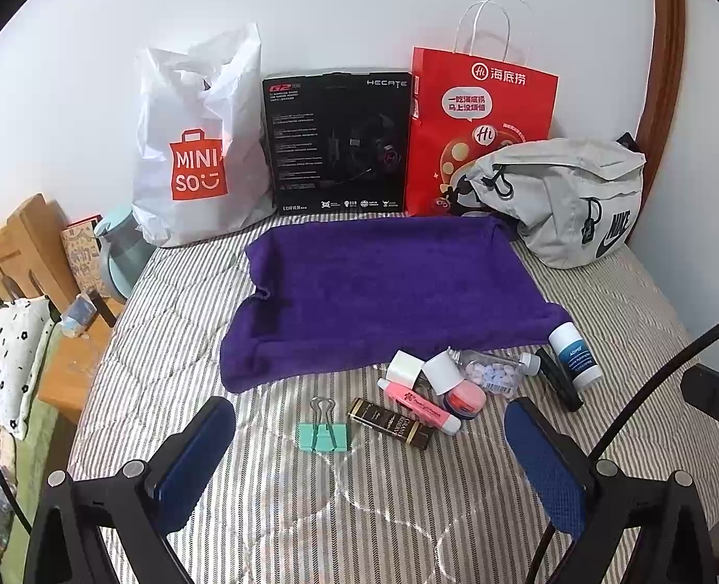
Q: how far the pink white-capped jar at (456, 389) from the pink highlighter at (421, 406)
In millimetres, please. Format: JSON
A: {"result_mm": 37}
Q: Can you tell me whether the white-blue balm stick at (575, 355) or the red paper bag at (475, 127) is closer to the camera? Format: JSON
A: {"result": "white-blue balm stick"}
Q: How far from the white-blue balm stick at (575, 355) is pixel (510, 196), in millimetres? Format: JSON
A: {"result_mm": 229}
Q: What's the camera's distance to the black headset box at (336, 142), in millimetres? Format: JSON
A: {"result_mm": 444}
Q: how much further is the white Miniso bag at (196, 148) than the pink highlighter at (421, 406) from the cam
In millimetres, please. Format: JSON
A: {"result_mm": 88}
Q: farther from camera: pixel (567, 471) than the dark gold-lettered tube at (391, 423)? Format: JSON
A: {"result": false}
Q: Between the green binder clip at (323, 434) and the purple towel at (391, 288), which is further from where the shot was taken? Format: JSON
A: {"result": "purple towel"}
